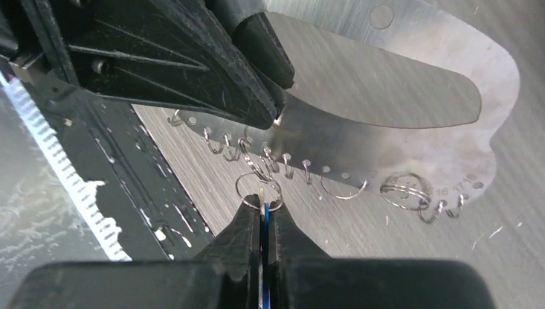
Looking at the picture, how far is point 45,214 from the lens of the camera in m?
0.395

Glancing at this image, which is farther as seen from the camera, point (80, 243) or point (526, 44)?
point (80, 243)

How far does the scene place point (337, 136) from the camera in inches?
6.10

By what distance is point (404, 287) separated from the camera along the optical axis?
1.28 inches

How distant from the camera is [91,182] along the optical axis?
388 mm

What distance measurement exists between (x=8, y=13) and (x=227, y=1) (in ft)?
0.235

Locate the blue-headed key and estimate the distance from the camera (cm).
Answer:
[265, 232], 10.1 cm

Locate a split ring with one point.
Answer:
[259, 186]

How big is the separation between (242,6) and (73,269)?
11.4cm

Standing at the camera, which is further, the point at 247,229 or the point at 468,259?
the point at 468,259

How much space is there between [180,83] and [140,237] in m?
0.309

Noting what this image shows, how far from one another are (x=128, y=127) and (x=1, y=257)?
240 millimetres

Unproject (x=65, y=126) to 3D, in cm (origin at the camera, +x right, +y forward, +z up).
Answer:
(-25.4, 39.2, 3.5)

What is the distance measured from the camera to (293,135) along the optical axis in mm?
157

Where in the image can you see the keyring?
[406,196]

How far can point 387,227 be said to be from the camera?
0.352 metres

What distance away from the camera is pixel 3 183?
40.2 cm

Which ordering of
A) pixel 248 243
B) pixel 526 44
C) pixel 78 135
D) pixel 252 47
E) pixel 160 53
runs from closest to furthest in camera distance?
pixel 248 243 < pixel 160 53 < pixel 252 47 < pixel 526 44 < pixel 78 135

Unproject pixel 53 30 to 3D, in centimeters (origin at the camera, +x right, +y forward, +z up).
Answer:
(-7.0, 10.4, 4.0)

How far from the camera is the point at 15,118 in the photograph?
400 millimetres
